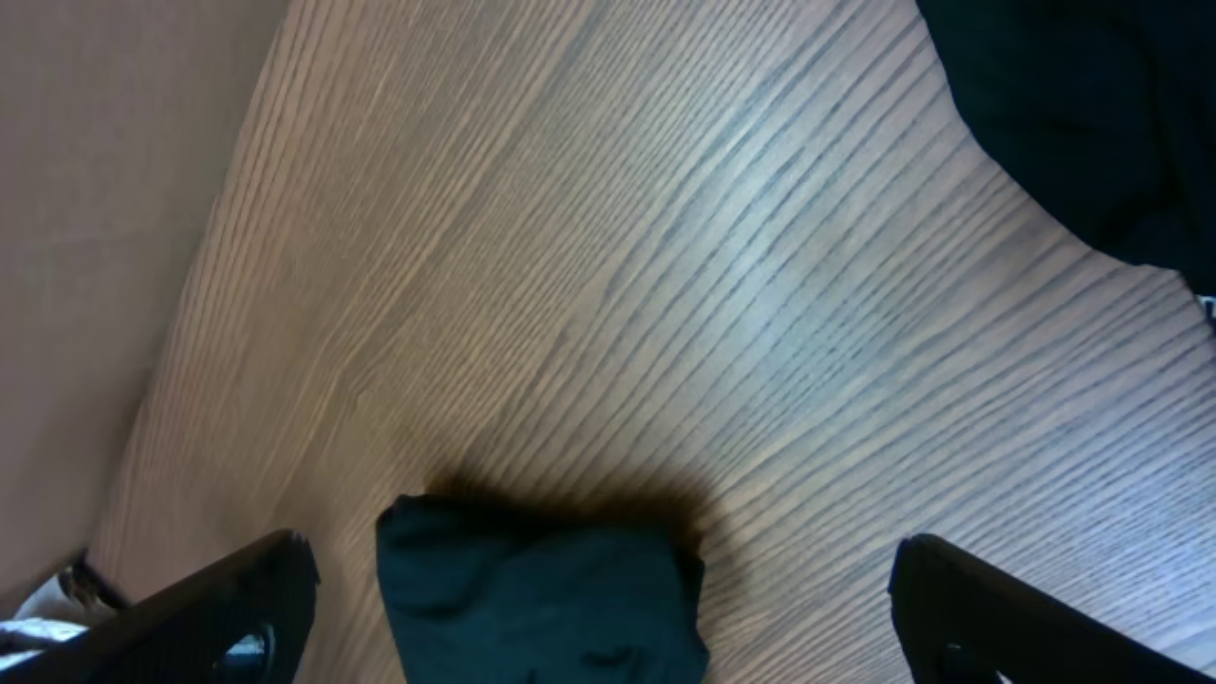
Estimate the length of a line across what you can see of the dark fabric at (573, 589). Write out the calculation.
True size ~ 18.3 cm
Edges: (380, 589), (698, 589)
Size in the image = 698 - 380 = 318 px
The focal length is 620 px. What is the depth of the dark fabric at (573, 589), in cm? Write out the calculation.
Distance = focal length * true size / size in the image = 620 * 18.3 / 318 = 35.7 cm
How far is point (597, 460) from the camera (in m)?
0.352
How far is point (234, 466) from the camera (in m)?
0.501
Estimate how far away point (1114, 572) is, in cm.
25.8
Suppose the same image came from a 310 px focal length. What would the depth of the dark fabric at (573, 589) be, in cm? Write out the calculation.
Distance = focal length * true size / size in the image = 310 * 18.3 / 318 = 17.8 cm
